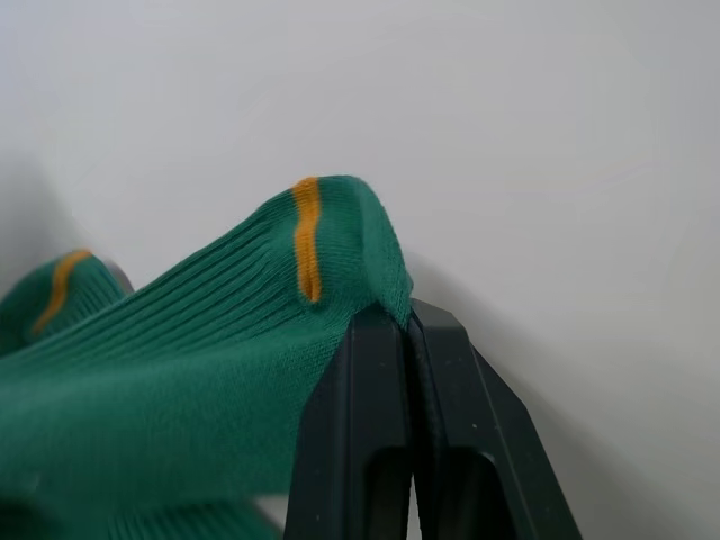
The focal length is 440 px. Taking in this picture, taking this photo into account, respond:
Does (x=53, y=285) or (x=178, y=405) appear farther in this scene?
(x=53, y=285)

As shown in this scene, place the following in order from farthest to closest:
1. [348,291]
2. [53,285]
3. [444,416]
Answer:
1. [53,285]
2. [348,291]
3. [444,416]

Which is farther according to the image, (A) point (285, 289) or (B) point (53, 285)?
(B) point (53, 285)

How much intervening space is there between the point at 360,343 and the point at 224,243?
0.073m

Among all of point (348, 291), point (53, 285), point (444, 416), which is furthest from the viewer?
point (53, 285)

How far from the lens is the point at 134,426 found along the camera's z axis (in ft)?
0.361

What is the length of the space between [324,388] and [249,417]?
0.053 metres

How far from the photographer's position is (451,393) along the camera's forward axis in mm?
62

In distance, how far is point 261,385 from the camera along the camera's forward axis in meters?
0.109

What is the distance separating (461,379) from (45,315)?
195 millimetres

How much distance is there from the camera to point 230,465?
0.372ft

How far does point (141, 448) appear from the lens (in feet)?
0.366

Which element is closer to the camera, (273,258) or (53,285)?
(273,258)

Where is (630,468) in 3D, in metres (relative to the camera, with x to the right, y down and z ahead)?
(0.070, 0.052, 0.111)

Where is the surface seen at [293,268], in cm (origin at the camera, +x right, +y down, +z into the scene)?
(-1.7, 0.0, 11.5)

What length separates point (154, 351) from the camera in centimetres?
11.8

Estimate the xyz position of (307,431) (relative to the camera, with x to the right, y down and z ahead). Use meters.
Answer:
(-0.007, 0.023, 0.061)

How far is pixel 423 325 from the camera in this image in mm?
73

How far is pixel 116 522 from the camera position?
0.118 metres

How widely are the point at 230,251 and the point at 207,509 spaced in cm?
6.9

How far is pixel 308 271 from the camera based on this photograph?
0.367 feet

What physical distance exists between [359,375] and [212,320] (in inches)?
2.59
